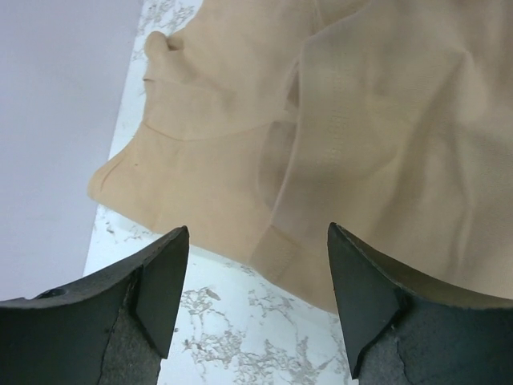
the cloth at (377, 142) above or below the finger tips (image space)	above
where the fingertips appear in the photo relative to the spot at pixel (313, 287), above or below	above
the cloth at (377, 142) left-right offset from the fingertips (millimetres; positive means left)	-70
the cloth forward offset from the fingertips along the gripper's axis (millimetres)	60
